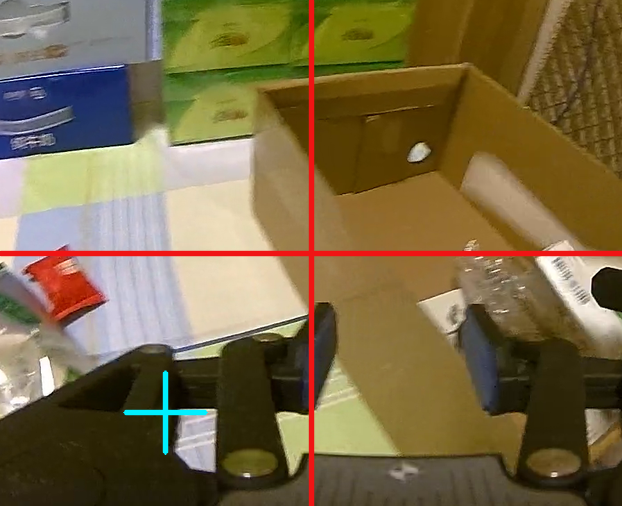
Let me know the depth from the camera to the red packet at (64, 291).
About 36.7cm.
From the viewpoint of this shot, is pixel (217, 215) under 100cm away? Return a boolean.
True
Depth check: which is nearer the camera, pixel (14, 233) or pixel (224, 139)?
Pixel (14, 233).
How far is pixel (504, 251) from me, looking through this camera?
About 46.5cm.
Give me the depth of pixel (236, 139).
About 55.0cm.
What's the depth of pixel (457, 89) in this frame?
About 46.2cm.
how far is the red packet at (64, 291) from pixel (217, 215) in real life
About 15.9cm.
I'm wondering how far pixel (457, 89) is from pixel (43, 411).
About 46.6cm.
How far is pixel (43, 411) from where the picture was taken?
About 7.3cm.
